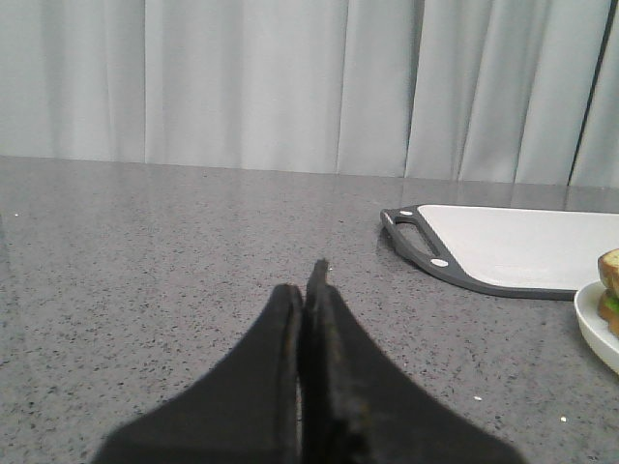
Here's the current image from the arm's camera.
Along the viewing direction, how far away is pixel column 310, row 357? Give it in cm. 10.8 cm
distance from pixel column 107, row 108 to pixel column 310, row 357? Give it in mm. 744 mm
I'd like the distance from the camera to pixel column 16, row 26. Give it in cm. 70.6 cm
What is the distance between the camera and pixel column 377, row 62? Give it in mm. 735 mm
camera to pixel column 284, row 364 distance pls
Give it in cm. 8.3 cm
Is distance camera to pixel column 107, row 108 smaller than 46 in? yes
